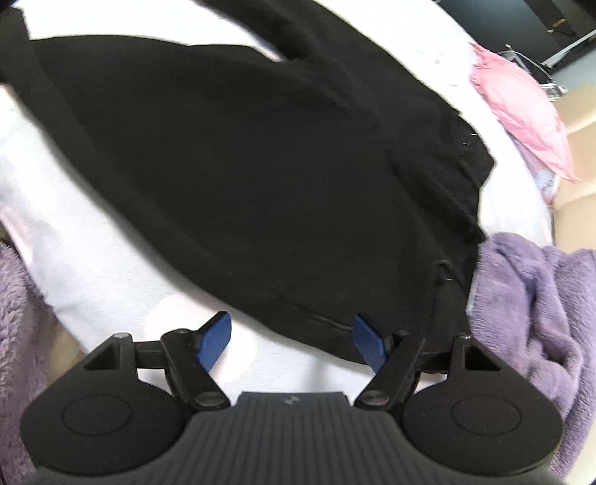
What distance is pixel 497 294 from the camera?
27.6 centimetres

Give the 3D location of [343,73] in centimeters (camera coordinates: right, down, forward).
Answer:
(5.1, -18.9, 25.3)

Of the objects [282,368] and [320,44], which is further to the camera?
[320,44]

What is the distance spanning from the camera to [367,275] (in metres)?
0.199

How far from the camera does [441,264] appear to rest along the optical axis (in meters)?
0.215

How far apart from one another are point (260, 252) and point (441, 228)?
186 mm

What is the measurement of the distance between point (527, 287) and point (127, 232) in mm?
454

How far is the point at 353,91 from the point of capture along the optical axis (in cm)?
25.1

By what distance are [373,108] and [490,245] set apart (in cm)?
23.7

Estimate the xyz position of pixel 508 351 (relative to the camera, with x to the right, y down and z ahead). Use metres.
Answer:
(0.242, 0.114, 0.234)

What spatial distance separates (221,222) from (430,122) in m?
0.287

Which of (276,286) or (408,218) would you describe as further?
(408,218)

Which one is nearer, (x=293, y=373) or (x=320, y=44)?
(x=293, y=373)

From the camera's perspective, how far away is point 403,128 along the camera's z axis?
0.903ft

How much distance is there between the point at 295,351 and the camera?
194 mm

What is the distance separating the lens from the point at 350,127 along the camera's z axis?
23.7cm

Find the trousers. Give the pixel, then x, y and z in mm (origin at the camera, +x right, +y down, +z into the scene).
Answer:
(242, 168), at (-39, -60, 196)

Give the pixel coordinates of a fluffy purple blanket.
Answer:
[536, 310]

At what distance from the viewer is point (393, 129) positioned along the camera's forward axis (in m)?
0.266
